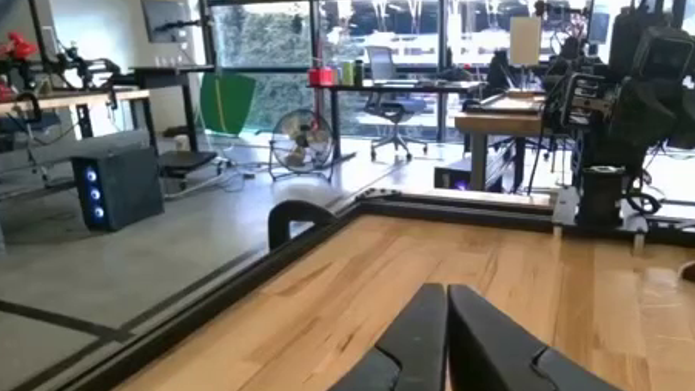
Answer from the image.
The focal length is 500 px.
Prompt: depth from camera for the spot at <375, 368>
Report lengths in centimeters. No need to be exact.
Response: Judging by eye, the spot at <375, 368> is 7 centimetres from the camera.

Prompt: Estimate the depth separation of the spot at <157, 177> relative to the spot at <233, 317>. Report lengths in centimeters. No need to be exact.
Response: The distance from the camera to the spot at <157, 177> exceeds that to the spot at <233, 317> by 310 centimetres.

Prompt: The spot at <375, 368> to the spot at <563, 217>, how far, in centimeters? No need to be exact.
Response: The 3D distance between the spot at <375, 368> and the spot at <563, 217> comes to 68 centimetres.

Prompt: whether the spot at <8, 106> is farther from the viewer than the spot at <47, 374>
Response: Yes

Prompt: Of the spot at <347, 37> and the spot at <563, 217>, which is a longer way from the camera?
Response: Of the spot at <347, 37> and the spot at <563, 217>, the more distant from the viewpoint is the spot at <347, 37>.

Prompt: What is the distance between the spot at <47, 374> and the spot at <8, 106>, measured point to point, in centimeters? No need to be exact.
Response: The distance of the spot at <47, 374> from the spot at <8, 106> is about 181 centimetres.

